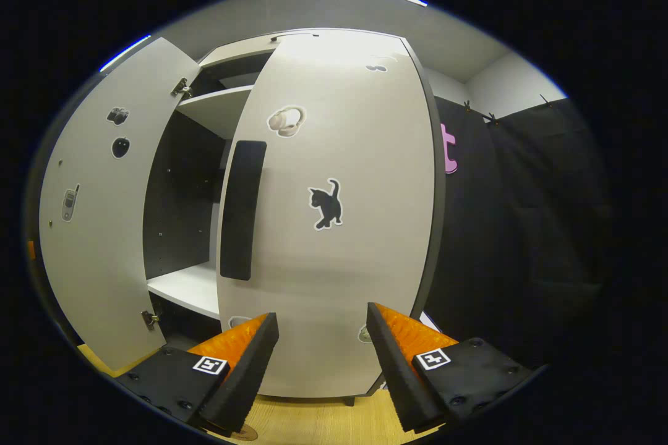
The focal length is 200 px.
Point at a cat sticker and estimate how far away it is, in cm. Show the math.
Location: (325, 201)
Opposite edges: (310, 205), (340, 203)
Size in pixels = sqrt((340 - 310)**2 + (205 - 203)**2) = 30 px
Real size ~ 2.9 cm
Depth = focal length * real size / size in pixels = 200 * 2.9 / 30 = 19.3 cm
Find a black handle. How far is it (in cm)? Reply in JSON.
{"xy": [239, 181], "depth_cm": 15.0}
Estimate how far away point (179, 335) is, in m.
0.321
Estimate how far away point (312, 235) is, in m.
0.190
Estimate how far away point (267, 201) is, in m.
0.185
